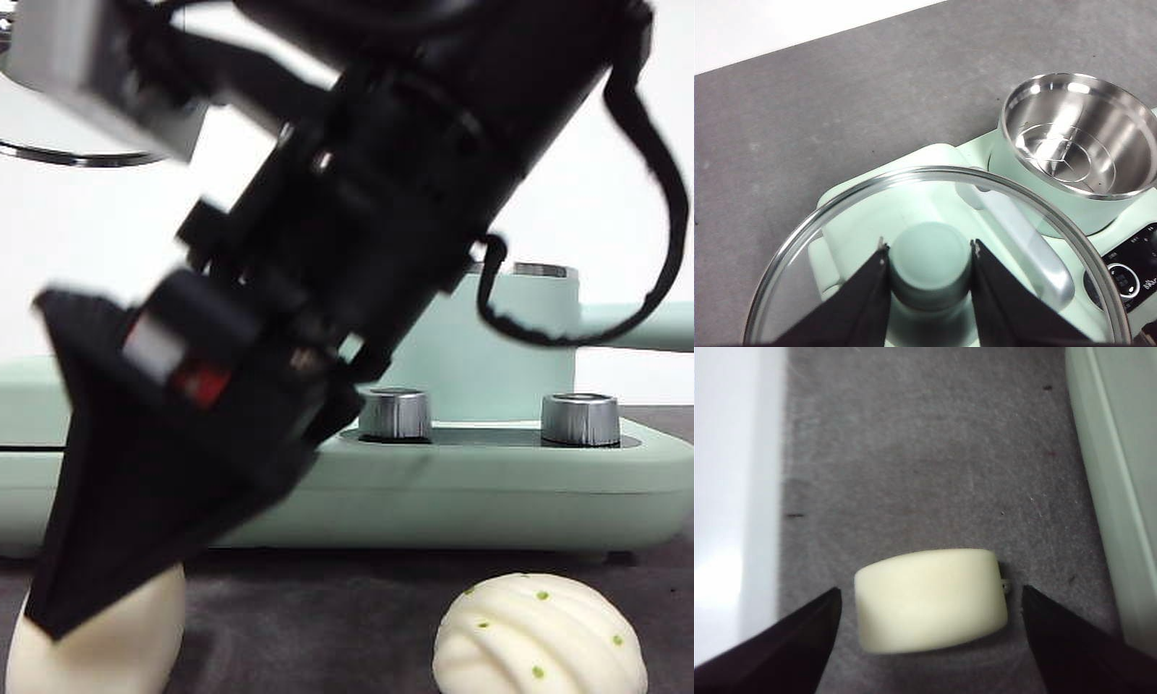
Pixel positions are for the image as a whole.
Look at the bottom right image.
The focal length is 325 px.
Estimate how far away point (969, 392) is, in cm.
18.8
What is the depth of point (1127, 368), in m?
0.109
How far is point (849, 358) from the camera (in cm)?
19.6
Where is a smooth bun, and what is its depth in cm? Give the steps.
Location: (930, 599)
Edges: (928, 550), (937, 649)
Size in the image = √((937 − 928)² + (649 − 550)²) = 99 px
Physical size ≈ 3.6 cm
Depth = focal length × physical size / size in the image = 325 × 3.6 / 99 = 11.8 cm
